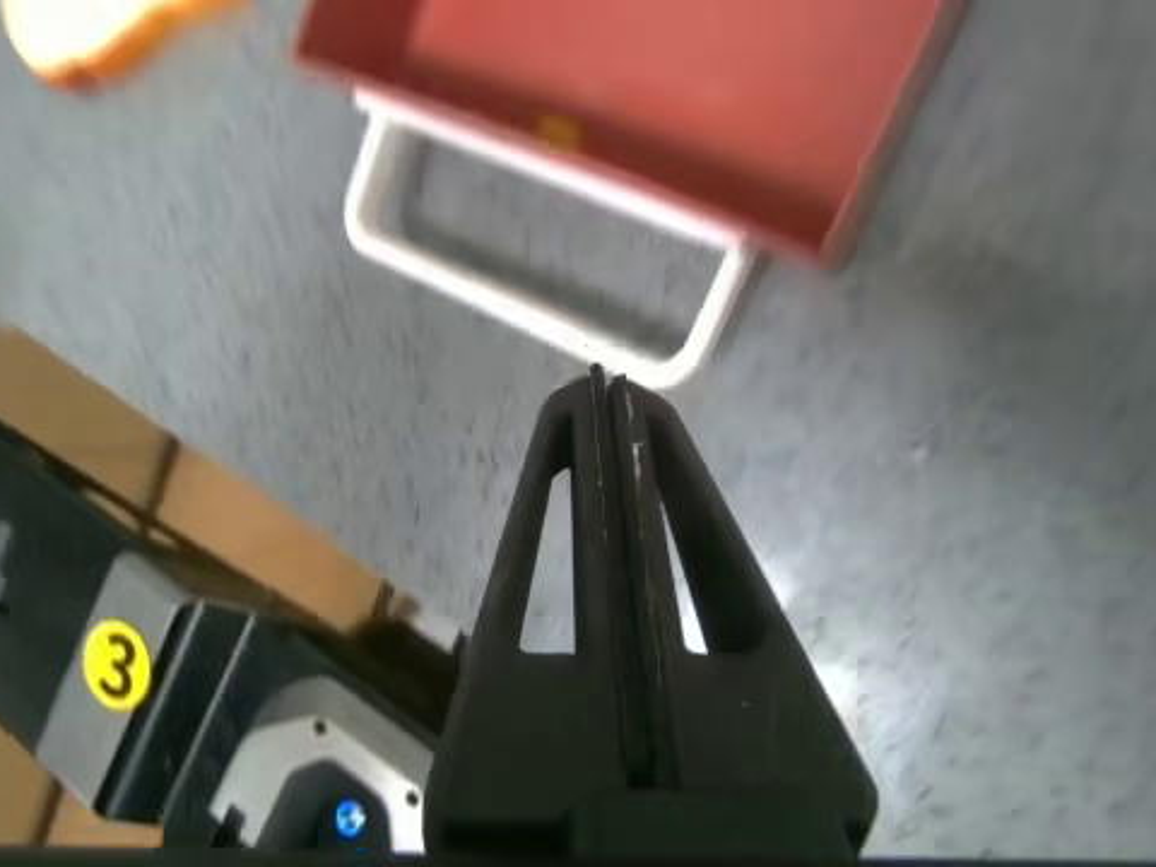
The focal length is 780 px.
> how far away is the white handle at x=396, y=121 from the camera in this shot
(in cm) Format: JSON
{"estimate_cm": 28.7}
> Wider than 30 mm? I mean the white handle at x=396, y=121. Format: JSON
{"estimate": true}
